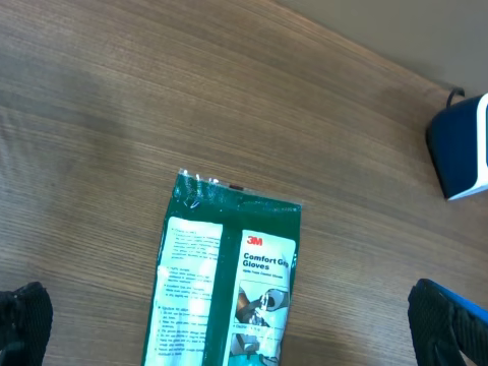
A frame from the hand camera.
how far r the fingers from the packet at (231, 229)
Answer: Roughly 224 mm.
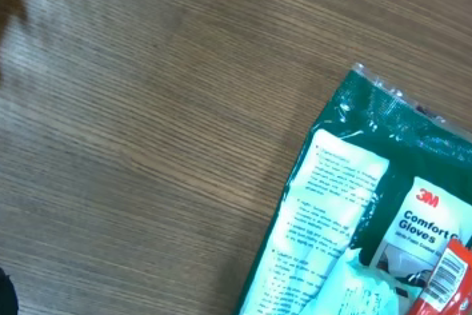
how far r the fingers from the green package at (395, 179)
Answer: Roughly 196 mm.
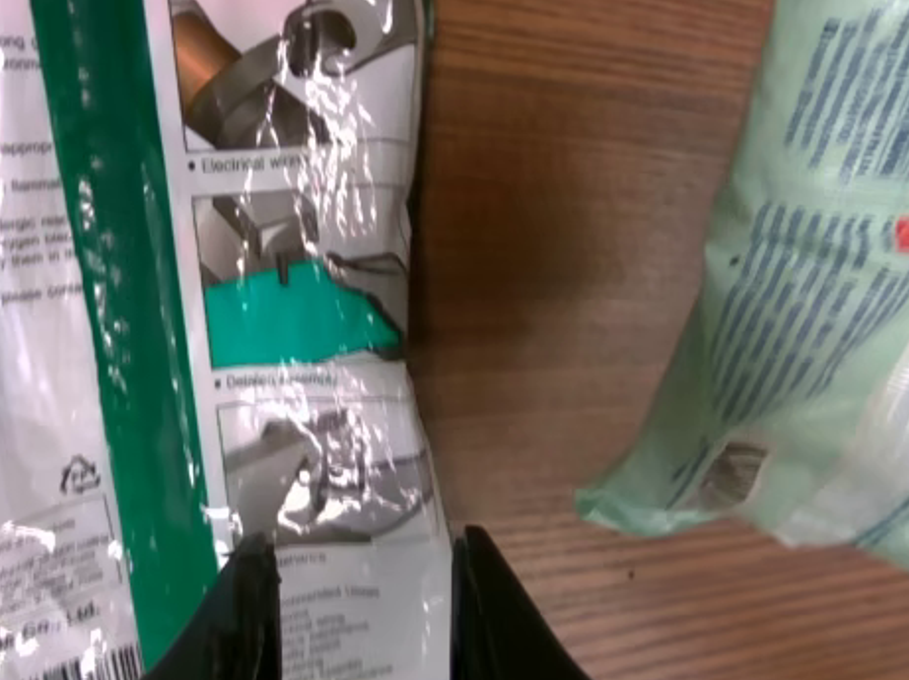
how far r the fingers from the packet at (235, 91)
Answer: Roughly 97 mm.
